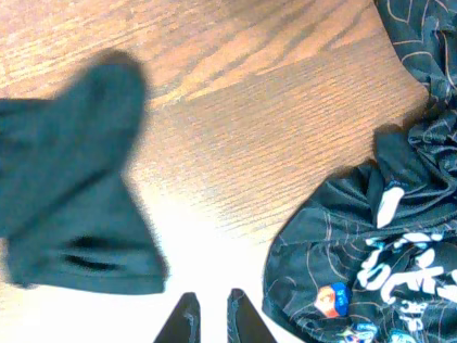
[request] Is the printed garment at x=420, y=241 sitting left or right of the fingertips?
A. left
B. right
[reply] B
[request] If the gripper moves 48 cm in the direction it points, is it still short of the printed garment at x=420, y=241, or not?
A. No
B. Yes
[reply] A
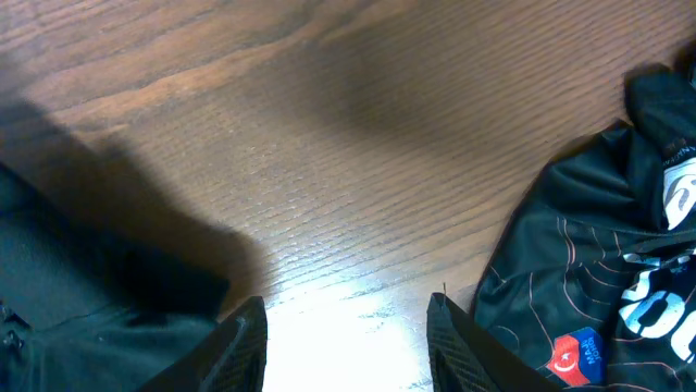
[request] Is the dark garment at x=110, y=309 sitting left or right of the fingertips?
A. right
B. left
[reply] B
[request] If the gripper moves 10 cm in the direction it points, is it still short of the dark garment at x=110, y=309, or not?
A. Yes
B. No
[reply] B
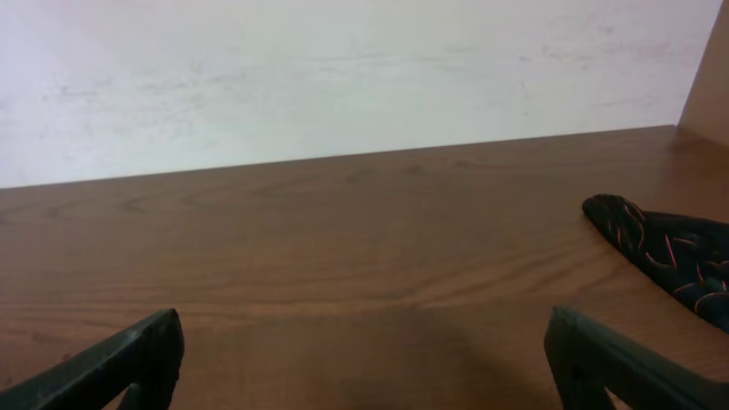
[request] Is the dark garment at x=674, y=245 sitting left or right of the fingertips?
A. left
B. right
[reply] B
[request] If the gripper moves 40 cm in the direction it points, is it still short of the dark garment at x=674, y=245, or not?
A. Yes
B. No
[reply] B
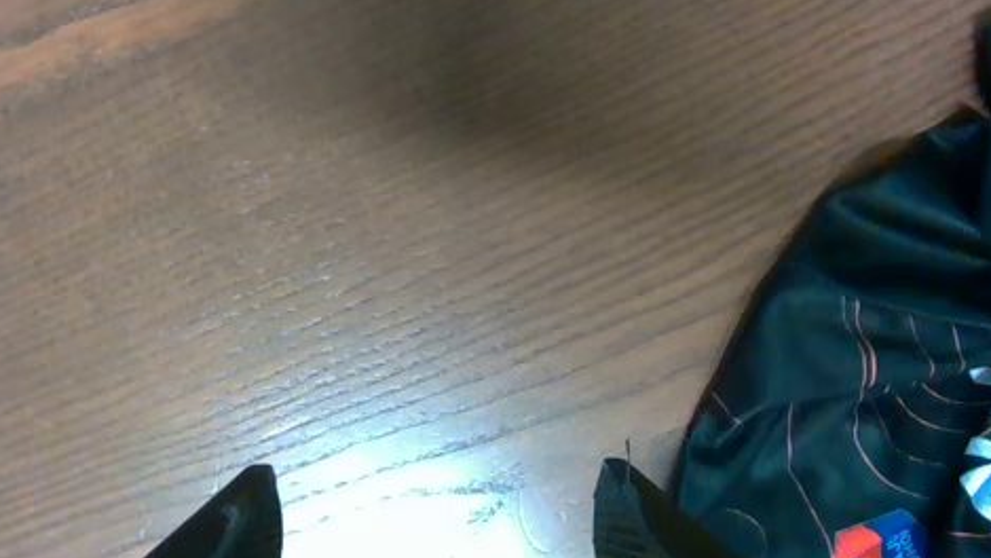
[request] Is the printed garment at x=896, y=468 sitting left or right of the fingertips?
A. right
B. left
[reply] A
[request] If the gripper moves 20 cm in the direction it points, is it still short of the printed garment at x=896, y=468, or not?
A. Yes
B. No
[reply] B
